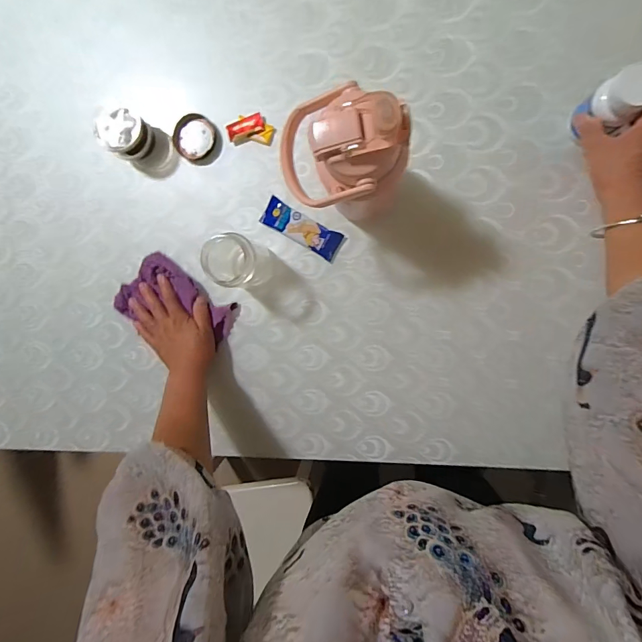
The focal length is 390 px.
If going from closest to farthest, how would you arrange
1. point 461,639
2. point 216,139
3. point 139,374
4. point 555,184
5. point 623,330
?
1. point 461,639
2. point 623,330
3. point 555,184
4. point 216,139
5. point 139,374

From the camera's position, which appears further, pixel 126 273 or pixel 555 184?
pixel 126 273

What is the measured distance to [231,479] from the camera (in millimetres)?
1303

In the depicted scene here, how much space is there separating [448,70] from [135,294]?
555 millimetres

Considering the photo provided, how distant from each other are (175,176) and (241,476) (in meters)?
1.061

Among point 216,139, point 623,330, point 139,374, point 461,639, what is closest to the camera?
point 461,639

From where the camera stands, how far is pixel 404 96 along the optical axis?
0.532m

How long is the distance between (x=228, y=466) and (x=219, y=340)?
86.8cm

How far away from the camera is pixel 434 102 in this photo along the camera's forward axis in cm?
52.7

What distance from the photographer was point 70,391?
65.3cm

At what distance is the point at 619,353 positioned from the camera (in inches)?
12.07

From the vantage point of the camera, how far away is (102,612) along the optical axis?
0.302 meters

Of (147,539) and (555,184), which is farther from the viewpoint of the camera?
(555,184)

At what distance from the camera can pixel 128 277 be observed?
628mm

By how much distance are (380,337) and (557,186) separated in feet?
1.014

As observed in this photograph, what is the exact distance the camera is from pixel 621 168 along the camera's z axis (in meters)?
0.419

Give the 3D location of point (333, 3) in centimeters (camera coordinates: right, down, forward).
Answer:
(1.7, -43.6, 53.4)

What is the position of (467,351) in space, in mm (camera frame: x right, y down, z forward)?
(211, 44, 558)

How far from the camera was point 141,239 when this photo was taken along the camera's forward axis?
2.038 feet

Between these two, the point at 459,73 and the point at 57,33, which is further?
the point at 57,33

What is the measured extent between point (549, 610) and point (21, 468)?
6.711 ft

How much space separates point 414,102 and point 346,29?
5.49 inches

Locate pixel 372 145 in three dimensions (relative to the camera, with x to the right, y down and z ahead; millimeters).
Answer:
(47, -158, 351)
